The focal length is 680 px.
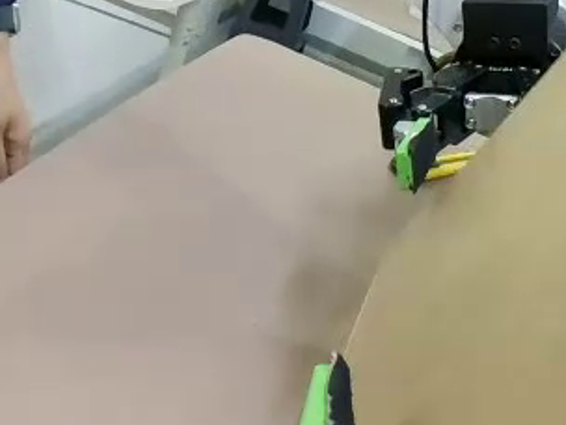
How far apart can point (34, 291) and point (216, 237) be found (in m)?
0.141

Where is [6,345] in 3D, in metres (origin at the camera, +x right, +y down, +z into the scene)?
(-0.152, 0.072, 0.342)

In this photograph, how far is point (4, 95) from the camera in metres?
0.534

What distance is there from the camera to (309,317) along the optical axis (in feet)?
1.425

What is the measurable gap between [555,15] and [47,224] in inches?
13.65

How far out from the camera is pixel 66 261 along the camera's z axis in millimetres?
408

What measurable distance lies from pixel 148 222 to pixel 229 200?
3.06 inches

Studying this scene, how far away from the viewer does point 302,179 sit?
0.573 m

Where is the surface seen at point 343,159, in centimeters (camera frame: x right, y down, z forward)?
(5.6, -4.9, 62.3)

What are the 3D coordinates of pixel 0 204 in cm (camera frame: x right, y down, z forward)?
(-19.2, -0.5, 43.0)

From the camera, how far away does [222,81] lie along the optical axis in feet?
2.219

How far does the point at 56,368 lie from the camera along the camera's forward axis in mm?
343

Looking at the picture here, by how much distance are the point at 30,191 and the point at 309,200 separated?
0.223m

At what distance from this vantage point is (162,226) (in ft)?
1.527

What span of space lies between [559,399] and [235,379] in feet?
0.932

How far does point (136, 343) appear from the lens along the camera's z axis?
37.4 centimetres

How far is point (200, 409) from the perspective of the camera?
0.350m

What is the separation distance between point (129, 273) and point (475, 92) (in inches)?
9.34

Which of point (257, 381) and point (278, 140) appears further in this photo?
point (278, 140)
